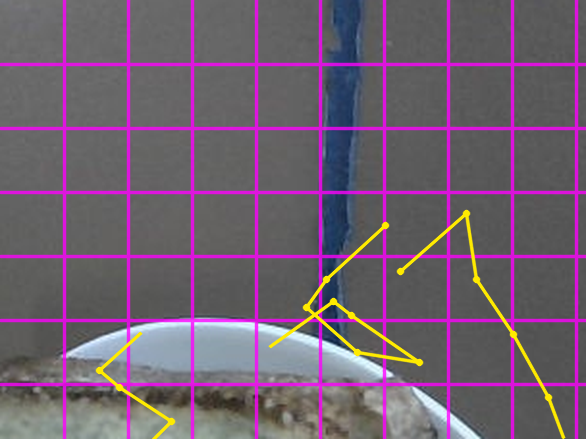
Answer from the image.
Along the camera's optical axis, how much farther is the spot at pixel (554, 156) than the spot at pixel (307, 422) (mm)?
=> 60 millimeters
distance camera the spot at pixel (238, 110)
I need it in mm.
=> 253 millimeters
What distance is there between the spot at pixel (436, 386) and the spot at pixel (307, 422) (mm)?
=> 69 millimeters
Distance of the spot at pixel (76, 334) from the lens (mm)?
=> 264 millimeters
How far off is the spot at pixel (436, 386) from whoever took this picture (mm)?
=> 212 millimeters
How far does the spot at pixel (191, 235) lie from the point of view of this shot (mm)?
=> 252 millimeters
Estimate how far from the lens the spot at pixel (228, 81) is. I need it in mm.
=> 256 millimeters
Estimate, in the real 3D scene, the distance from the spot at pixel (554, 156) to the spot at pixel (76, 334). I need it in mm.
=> 144 millimeters
